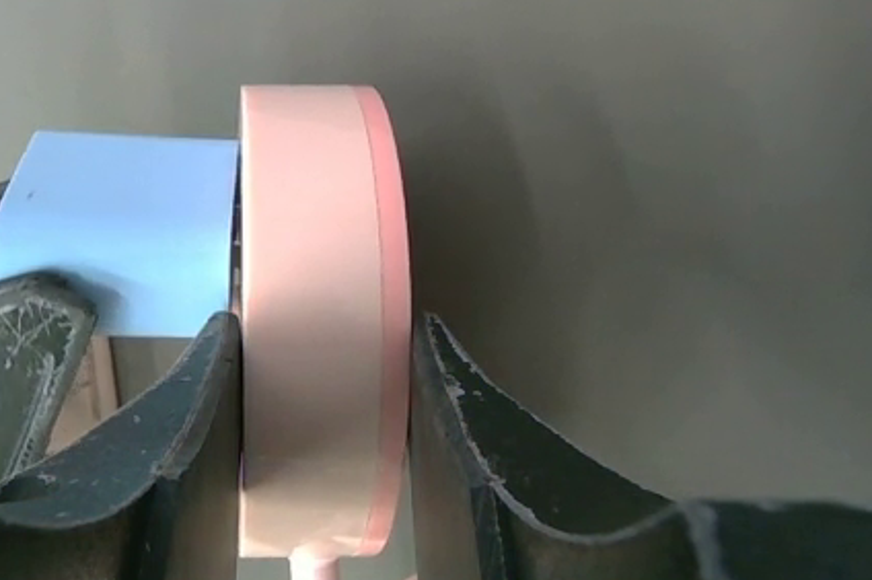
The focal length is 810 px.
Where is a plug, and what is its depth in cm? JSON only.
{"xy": [120, 247], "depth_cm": 14.7}
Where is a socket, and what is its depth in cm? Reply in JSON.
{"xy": [317, 319], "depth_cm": 13.5}
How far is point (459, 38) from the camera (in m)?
0.200
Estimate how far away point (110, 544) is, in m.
0.055
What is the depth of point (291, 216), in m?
0.139
